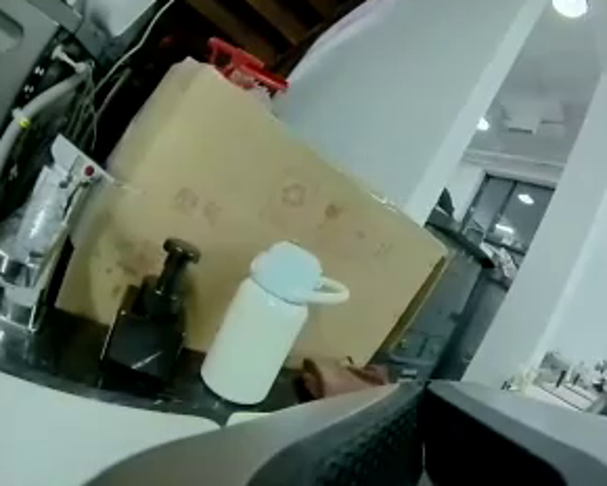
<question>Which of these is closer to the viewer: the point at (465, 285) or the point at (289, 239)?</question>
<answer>point at (289, 239)</answer>
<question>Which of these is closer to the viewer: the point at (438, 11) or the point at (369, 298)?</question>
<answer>point at (369, 298)</answer>
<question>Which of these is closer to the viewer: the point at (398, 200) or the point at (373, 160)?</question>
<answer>point at (398, 200)</answer>
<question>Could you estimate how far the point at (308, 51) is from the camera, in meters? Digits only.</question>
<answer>2.409</answer>
